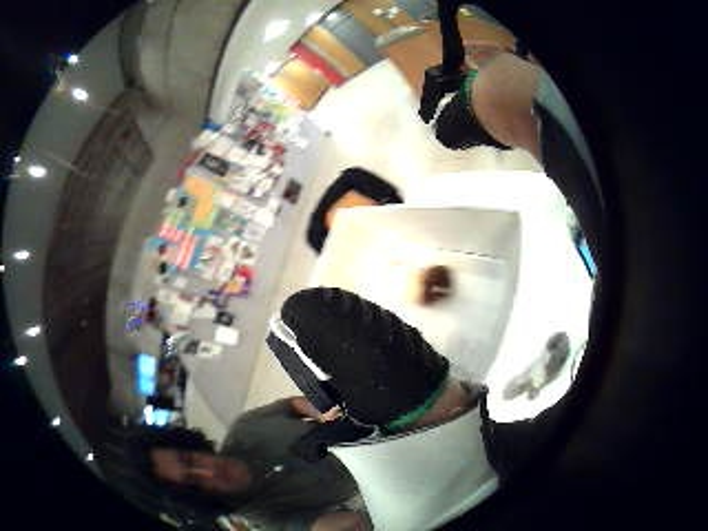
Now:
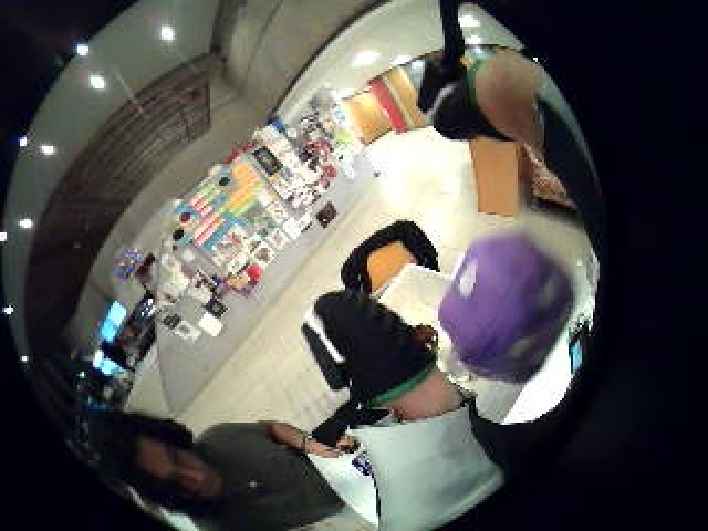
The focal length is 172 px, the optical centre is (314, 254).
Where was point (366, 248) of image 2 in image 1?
[322, 209]
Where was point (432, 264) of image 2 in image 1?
[393, 199]
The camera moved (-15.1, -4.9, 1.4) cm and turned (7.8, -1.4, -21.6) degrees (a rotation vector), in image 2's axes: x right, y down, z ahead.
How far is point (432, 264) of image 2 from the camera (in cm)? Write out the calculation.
Match in image 1: (393, 199)
Lens distortion: too large to triangulate
Depth by eye ≈ 85.7 cm
